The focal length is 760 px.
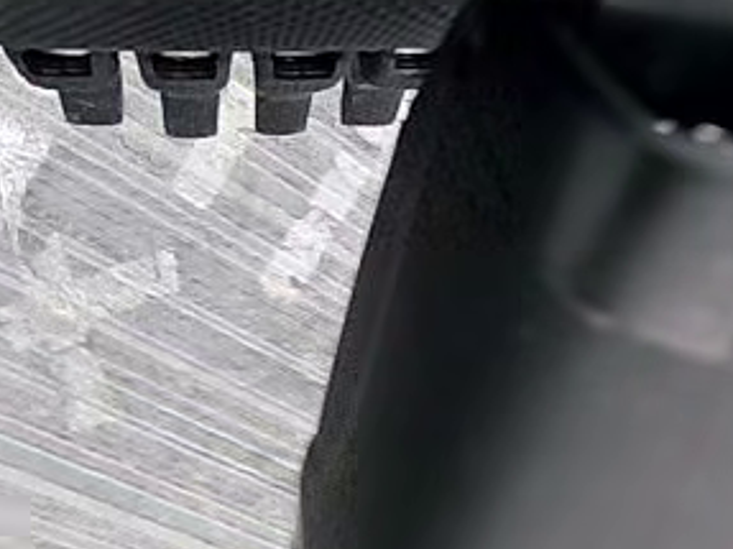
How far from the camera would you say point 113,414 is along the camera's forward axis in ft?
2.080

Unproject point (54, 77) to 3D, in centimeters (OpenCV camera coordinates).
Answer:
(-4.9, -3.1, 11.3)

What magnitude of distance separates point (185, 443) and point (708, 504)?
2.167 ft

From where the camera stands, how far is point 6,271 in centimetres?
56.2

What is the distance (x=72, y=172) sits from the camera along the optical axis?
22.39 inches

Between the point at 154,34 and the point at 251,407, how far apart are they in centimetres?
63.7

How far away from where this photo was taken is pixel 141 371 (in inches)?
25.10

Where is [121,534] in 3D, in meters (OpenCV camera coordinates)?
(-0.220, 0.235, 0.664)

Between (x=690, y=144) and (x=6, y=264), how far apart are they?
59.6 centimetres

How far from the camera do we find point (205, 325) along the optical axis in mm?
656

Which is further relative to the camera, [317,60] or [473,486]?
[317,60]

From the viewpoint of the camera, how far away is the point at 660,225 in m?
0.047

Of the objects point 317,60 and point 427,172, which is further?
point 317,60

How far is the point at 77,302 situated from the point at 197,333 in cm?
10.9

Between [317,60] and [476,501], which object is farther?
[317,60]

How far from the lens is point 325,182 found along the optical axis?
26.67 inches

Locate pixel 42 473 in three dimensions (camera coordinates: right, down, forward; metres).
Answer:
(-0.274, 0.170, 0.614)

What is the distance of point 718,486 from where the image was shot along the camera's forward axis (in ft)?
0.178

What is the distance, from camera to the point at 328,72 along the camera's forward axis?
119mm

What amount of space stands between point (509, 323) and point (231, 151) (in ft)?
1.961

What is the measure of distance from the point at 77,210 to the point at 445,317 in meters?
0.575
